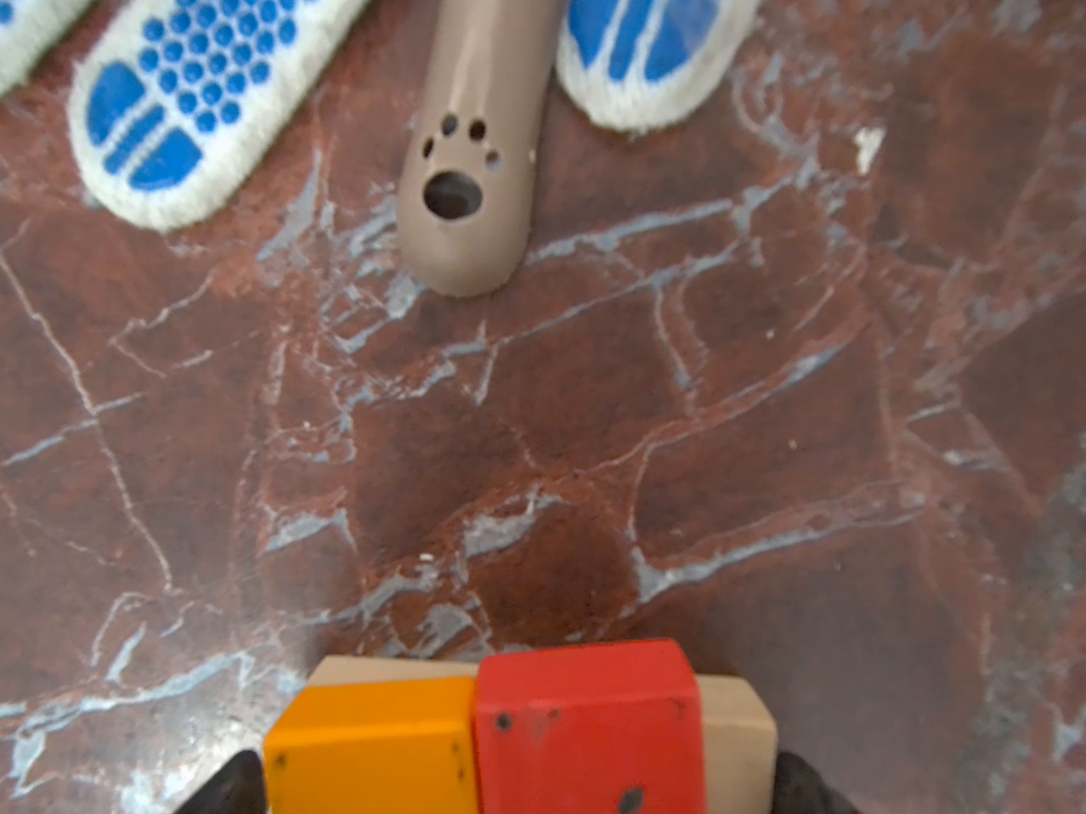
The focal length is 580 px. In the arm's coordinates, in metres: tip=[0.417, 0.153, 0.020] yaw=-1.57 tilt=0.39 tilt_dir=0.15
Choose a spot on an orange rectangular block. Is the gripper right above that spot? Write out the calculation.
Orange rectangular block: at (367, 752)
Going straight down, the gripper lands at: (502, 779)
Offset right in the image ≈ -0.017 m
Offset up in the image ≈ 0.014 m
Image right, in the arm's axes = (cos(yaw), sin(yaw)) = (cos(-1.57), sin(-1.57)) = (0.001, -1.000)
Image up, in the arm's axes = (-sin(yaw), cos(yaw)) = (1.000, 0.001)
Move = offset right × image right + offset up × image up = -0.017 × (0.001, -1.000) + 0.014 × (1.000, 0.001) = (0.014, 0.017) m
New position = tip + move = (0.417, 0.153) + (0.014, 0.017) = (0.431, 0.170) m
Distance to move = √(0.014² + 0.017²) = 0.022 m
Lined up (within 0.02 m)? 0.022 ≥ 0.02, so no
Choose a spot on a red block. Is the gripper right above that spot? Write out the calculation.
Red block: at (588, 716)
Going straight down, the gripper lands at: (502, 779)
Offset right in the image ≈ 0.013 m
Offset up in the image ≈ 0.019 m
Image right, in the arm's axes = (cos(yaw), sin(yaw)) = (cos(-1.57), sin(-1.57)) = (0.001, -1.000)
Image up, in the arm's axes = (-sin(yaw), cos(yaw)) = (1.000, 0.001)
Move = offset right × image right + offset up × image up = 0.013 × (0.001, -1.000) + 0.019 × (1.000, 0.001) = (0.019, -0.013) m
New position = tip + move = (0.417, 0.153) + (0.019, -0.013) = (0.436, 0.140) m
Distance to move = √(0.019² + (-0.013)²) = 0.023 m
Lined up (within 0.02 m)? 0.023 ≥ 0.02, so no
